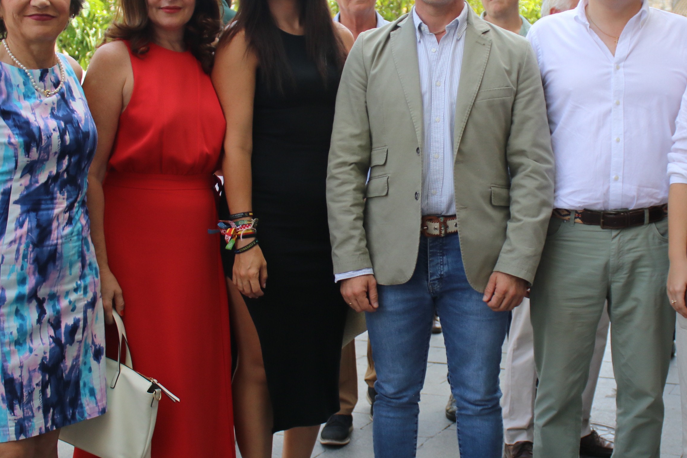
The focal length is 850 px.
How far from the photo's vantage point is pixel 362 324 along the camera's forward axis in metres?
3.36

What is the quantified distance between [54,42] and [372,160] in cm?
109

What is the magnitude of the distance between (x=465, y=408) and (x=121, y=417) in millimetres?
1159

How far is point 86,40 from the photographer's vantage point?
746 cm

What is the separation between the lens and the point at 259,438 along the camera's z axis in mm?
3199

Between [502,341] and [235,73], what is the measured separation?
1335 mm

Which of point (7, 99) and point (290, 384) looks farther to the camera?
point (290, 384)

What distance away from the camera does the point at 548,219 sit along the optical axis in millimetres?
2863

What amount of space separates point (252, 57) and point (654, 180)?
1477 mm

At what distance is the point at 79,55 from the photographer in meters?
7.87

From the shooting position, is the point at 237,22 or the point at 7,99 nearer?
the point at 7,99

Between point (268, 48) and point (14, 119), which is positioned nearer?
point (14, 119)

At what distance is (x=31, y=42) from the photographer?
105 inches

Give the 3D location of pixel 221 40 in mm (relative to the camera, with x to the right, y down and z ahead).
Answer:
(-436, -679, 3093)

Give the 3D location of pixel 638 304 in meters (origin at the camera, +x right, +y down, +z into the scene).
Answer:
(1.02, 0.26, 2.90)

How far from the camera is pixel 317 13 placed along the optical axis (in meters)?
3.16

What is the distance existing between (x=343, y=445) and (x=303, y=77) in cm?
197

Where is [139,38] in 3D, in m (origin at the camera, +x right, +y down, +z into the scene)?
(-0.70, -0.66, 2.98)

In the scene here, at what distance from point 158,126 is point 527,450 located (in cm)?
223

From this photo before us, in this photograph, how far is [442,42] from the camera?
304cm

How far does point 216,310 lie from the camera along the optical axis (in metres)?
3.10
